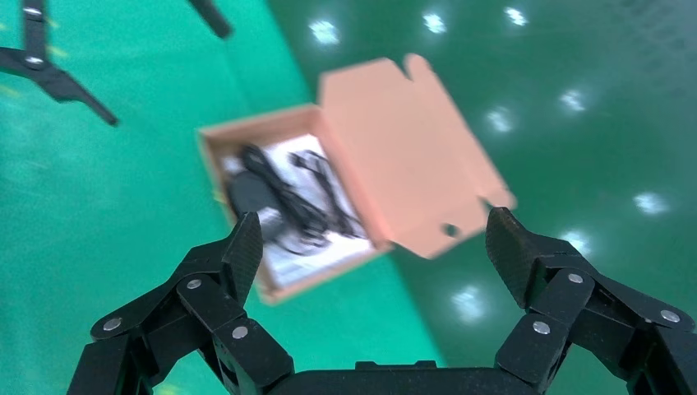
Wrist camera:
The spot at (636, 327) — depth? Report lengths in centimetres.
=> 8.9cm
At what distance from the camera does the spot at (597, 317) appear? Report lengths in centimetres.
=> 9.5cm
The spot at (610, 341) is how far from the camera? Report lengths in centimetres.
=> 9.5cm
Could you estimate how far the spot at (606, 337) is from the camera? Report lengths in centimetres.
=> 9.6cm
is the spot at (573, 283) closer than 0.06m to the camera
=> No
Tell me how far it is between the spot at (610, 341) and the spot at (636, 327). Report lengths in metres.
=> 0.008m
